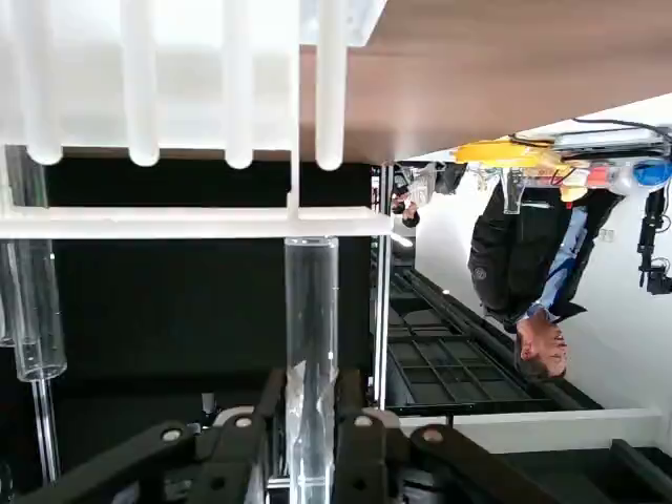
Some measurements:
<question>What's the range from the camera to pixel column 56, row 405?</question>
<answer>1.37 m</answer>
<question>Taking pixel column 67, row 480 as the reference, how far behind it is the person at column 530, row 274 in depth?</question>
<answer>1.29 m</answer>
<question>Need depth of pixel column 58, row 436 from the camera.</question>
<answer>1.39 m</answer>
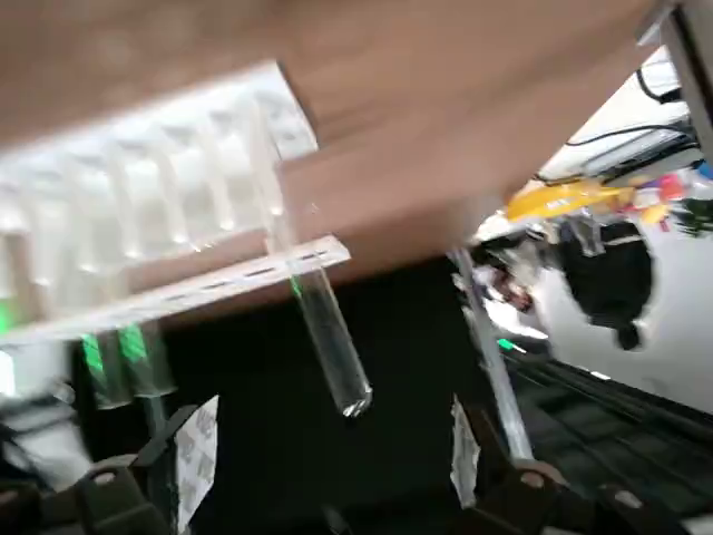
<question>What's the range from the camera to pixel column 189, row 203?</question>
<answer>0.26 m</answer>
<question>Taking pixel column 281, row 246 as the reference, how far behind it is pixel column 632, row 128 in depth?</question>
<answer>0.30 m</answer>
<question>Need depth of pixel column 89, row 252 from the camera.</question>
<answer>0.26 m</answer>
